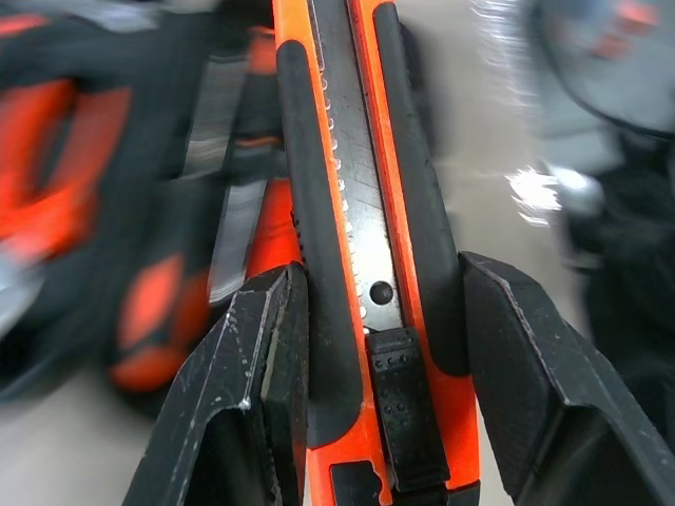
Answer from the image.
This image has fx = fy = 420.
the spot at pixel (117, 212) further from lens than the spot at pixel (369, 114)

yes

does the spot at pixel (207, 108) sit further than 10 cm away from the lens

yes

Can you see whether the spot at pixel (474, 389) or the spot at pixel (516, 490) is farther from the camera?

the spot at pixel (474, 389)

If I'm looking through this camera, how far away is the spot at pixel (215, 228)?

18.6 cm

